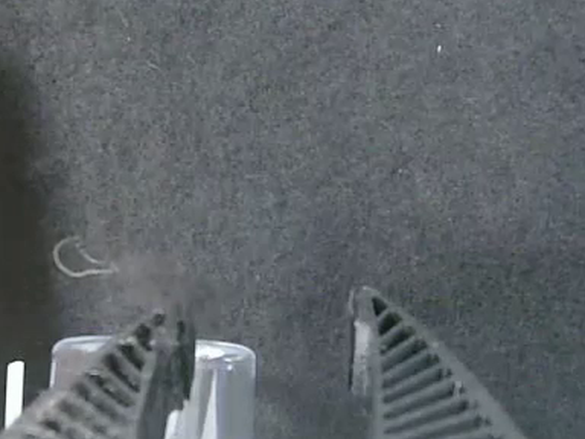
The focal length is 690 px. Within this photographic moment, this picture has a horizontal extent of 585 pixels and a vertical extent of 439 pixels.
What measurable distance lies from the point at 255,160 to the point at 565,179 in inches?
2.98

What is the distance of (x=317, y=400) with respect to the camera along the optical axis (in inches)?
6.32

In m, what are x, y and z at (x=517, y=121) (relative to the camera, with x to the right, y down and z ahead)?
(0.056, -0.024, 0.175)

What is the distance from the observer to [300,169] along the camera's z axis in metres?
0.174

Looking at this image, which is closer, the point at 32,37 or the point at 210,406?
the point at 210,406

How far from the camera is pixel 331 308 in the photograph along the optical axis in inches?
6.51

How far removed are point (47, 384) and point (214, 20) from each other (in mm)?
102

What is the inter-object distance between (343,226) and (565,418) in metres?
0.066

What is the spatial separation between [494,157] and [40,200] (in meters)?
0.114

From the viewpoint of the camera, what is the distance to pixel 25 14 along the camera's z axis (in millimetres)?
187

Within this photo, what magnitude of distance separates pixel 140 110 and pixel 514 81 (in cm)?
9.5

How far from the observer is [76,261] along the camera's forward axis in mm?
170

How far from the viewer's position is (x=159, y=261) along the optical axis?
16.9 cm

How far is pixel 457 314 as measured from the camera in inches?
6.47

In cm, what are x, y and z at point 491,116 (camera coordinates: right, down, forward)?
(4.9, -2.6, 17.6)

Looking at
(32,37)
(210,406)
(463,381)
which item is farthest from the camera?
(32,37)

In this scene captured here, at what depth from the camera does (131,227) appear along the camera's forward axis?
172mm

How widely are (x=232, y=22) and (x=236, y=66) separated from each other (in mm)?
13

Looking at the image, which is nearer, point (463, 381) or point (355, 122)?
point (463, 381)

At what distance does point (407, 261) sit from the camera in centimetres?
16.8

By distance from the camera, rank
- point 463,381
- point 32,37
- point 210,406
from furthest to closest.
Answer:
1. point 32,37
2. point 210,406
3. point 463,381

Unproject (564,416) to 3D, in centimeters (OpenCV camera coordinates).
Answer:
(6.1, 4.4, 15.9)
